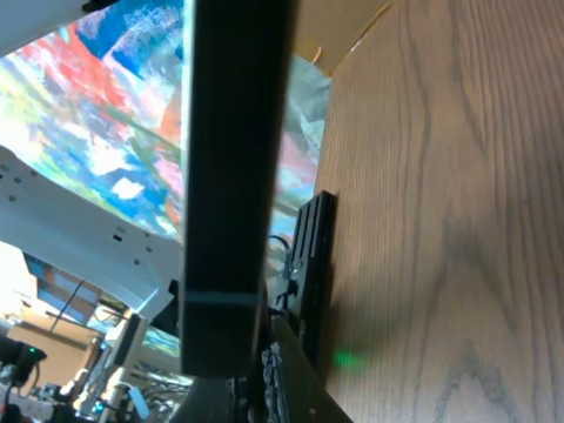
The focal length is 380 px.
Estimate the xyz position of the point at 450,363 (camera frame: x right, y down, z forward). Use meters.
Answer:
(0.112, 0.102, 0.267)

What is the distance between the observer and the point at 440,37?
47.1 cm

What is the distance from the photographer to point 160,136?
3.437 ft

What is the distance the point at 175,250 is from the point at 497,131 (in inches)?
11.46

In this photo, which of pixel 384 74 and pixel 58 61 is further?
pixel 58 61

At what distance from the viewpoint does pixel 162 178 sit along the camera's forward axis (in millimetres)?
1207

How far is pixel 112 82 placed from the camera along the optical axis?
916mm

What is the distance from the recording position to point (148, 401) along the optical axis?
4.281 ft

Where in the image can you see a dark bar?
[227, 154]

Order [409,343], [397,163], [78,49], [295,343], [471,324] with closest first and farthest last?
1. [295,343]
2. [471,324]
3. [409,343]
4. [397,163]
5. [78,49]

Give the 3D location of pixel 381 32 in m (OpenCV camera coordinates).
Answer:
(0.161, -0.295, 0.644)

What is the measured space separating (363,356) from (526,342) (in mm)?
140

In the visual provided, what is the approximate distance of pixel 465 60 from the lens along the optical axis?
0.41 metres

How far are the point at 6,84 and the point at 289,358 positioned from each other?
126.0cm

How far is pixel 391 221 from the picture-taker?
0.39m

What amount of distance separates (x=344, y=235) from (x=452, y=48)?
0.24 metres

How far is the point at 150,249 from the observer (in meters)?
0.33

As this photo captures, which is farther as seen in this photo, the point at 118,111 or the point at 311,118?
the point at 118,111
